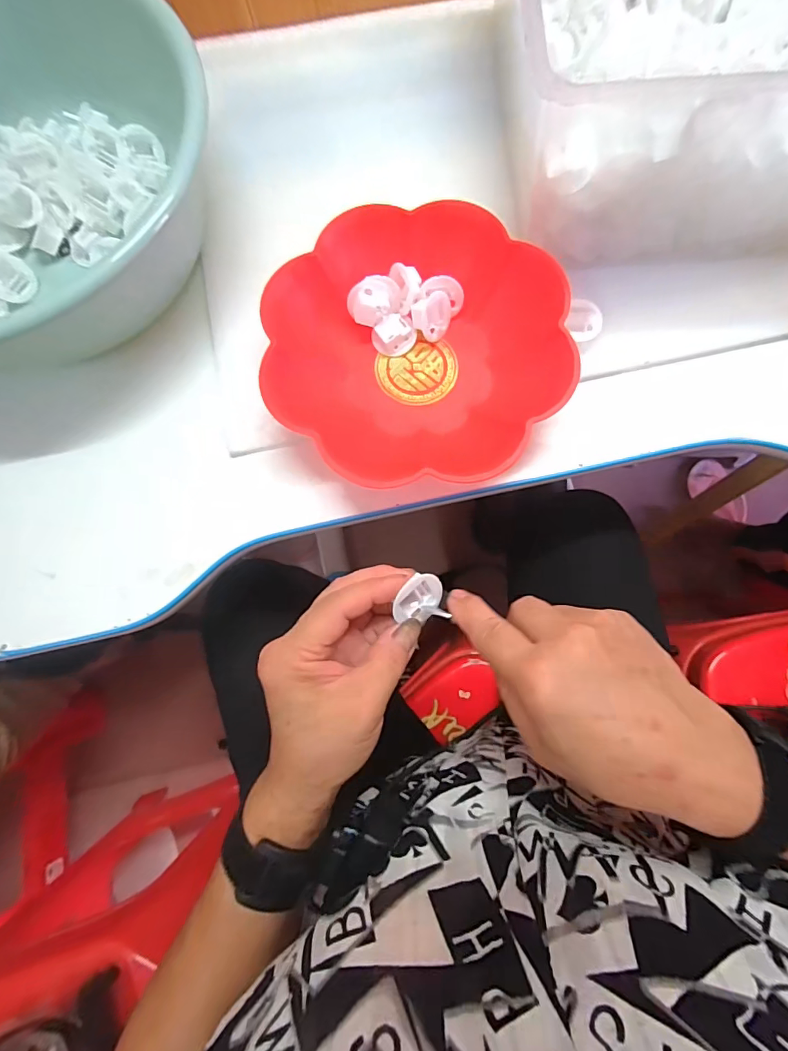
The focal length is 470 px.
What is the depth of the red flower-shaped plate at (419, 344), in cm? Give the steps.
Endpoints: (261, 358), (580, 358)
True span ≈ 21.8 cm
Apparent span = 580 − 261 = 319 px
Distance = focal length × true span ÷ apparent span = 470 × 21.8 ÷ 319 = 32.1 cm
